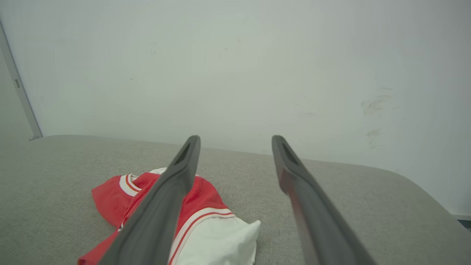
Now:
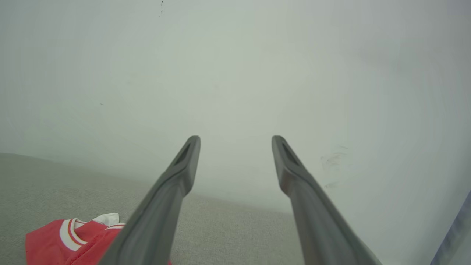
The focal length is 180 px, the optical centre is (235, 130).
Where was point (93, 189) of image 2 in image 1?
[140, 153]
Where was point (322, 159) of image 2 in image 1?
[363, 105]
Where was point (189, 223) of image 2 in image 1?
[233, 172]
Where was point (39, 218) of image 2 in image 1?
[99, 177]
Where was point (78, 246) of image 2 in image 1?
[136, 192]
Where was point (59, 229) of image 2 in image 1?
[119, 182]
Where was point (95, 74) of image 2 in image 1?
[120, 49]
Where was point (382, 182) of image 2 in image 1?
[434, 123]
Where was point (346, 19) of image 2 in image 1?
out of view
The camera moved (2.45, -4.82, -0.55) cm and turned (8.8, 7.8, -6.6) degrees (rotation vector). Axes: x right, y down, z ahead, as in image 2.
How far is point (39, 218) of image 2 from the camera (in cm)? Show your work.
Same point in image 1: (99, 177)
Lens distortion: too large to triangulate
Depth by eye: about 30.1 cm
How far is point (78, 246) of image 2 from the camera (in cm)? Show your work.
Same point in image 1: (136, 192)
Lens distortion: too large to triangulate
Depth by eye: about 23.7 cm
